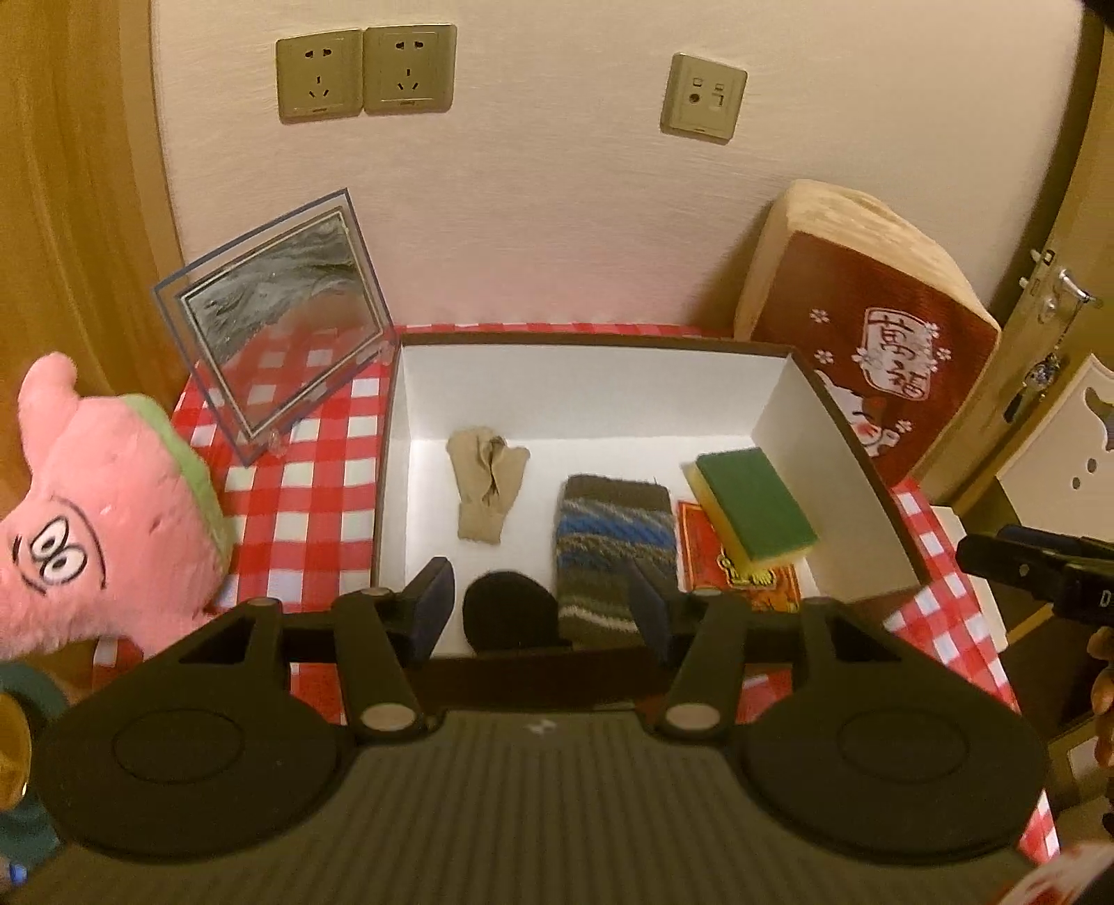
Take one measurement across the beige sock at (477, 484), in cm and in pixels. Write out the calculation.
Actual span ≈ 9.4 cm
Opposite edges: (462, 540), (493, 430)
Span in the image = sqrt((493 - 462)^2 + (540 - 430)^2) = 114 px
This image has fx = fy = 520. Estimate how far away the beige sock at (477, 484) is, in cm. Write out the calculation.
Depth = focal length * actual span / span in the image = 520 * 9.4 / 114 = 42.9 cm
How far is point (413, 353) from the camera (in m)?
0.384
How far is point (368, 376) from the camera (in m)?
0.511
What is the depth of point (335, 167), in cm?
43.8
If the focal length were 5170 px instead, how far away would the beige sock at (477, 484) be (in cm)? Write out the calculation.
Depth = focal length * actual span / span in the image = 5170 * 9.4 / 114 = 426.3 cm
